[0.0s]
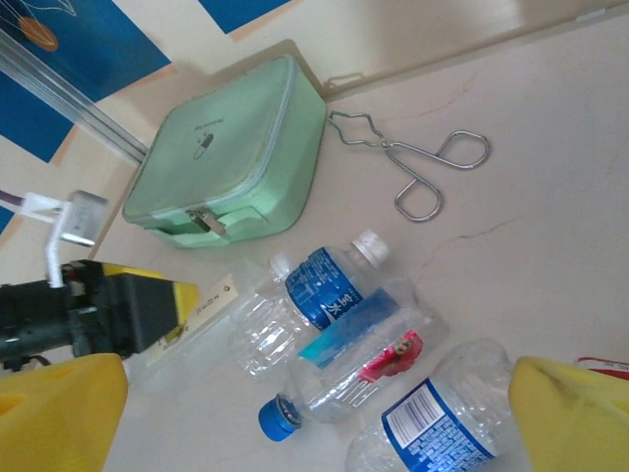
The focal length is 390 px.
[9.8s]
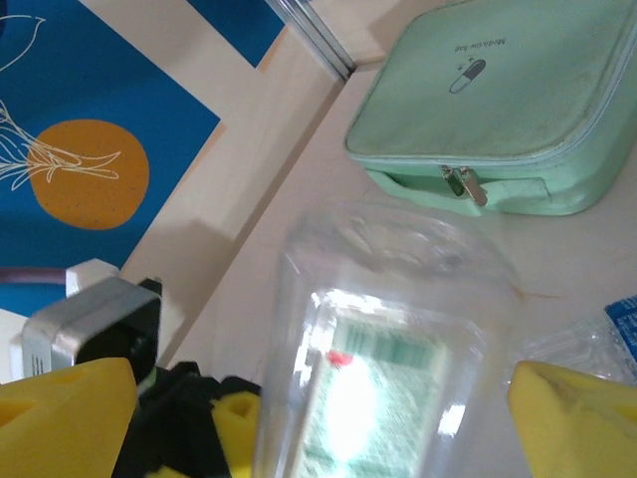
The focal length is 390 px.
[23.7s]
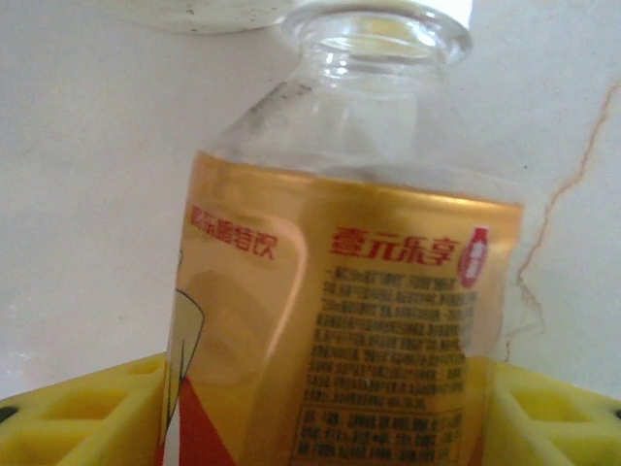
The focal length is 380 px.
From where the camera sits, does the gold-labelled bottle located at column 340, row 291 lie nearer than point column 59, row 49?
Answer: Yes.
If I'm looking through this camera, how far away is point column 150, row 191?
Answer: 12.7 centimeters.
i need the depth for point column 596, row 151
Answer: 8.1 centimeters.
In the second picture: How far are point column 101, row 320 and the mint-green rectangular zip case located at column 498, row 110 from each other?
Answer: 32.3 centimeters.
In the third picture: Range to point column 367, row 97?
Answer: 9.2 centimeters.
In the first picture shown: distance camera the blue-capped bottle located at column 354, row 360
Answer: 27.8 centimeters.
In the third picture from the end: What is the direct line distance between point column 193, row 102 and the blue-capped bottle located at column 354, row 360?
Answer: 45.5 centimeters.
